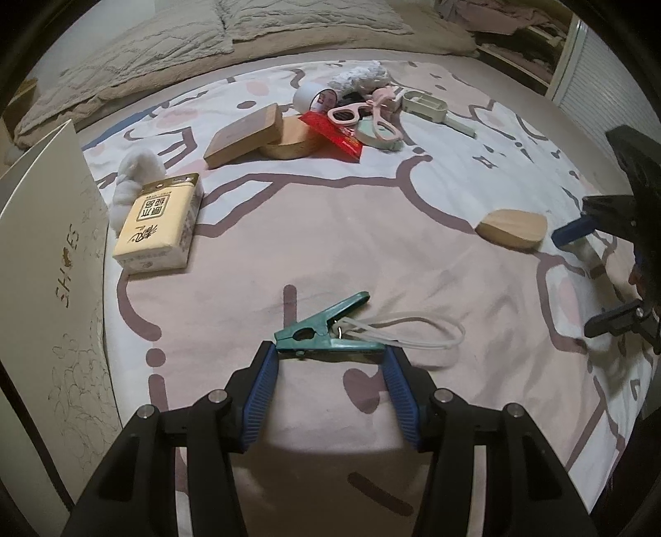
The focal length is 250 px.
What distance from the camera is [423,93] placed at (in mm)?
265

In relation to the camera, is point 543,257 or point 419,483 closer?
point 419,483

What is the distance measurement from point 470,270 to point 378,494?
138 millimetres

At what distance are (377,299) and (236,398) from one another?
88 mm

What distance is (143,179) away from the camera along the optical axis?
0.152 m

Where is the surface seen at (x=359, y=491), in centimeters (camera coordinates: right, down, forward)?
(1.4, 9.4, 8.6)

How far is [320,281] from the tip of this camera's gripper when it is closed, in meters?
0.037

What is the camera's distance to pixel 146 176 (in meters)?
0.153

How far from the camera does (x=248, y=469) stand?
9.0 cm

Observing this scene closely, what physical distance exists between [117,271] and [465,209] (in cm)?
27.3

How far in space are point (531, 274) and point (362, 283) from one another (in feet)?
0.444

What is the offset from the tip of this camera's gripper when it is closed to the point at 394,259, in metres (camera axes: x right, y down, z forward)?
(0.039, -0.049, 0.016)

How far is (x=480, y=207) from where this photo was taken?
178 millimetres

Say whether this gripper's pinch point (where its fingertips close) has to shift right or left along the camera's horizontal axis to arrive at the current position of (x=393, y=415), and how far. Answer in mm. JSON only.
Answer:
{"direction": "right", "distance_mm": 31}

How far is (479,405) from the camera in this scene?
104 millimetres

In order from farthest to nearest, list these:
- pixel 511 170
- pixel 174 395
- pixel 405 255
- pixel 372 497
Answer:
pixel 511 170, pixel 405 255, pixel 174 395, pixel 372 497

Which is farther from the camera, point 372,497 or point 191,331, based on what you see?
point 191,331

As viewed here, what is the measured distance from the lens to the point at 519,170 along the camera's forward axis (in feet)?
0.736

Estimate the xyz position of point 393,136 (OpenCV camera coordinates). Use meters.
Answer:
(0.062, -0.140, 0.207)

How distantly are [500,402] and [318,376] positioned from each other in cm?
10.1

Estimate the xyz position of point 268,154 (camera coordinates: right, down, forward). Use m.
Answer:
(-0.052, -0.112, 0.197)

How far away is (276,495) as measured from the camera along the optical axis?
8.4 cm

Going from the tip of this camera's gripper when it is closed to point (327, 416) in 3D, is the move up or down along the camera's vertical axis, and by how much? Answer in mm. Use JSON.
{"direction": "down", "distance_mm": 26}

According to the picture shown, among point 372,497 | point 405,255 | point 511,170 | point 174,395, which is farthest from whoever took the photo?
point 511,170

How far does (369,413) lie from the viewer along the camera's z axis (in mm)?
106

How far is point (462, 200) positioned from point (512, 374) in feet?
0.450

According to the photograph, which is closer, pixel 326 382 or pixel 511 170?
pixel 326 382
